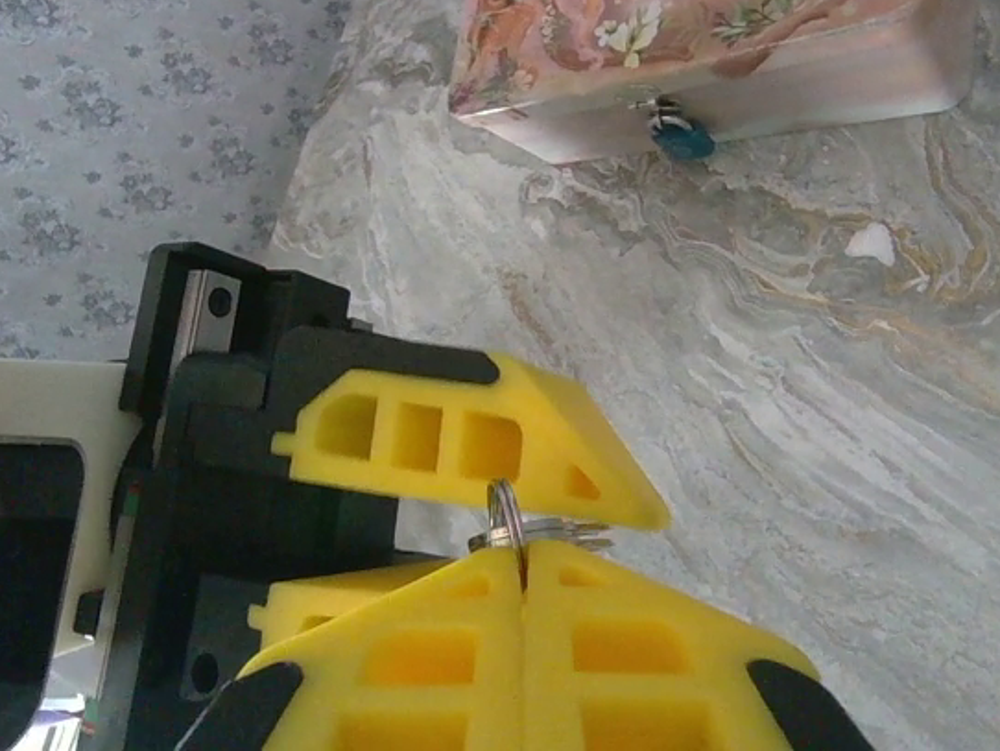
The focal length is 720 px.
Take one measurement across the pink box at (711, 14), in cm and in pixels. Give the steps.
True span ≈ 24.9 cm
Opposite edges: (465, 14), (976, 14)
Span in the image = 976 - 465 = 511 px
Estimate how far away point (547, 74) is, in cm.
35.9
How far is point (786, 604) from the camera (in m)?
0.317
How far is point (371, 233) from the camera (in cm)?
57.9
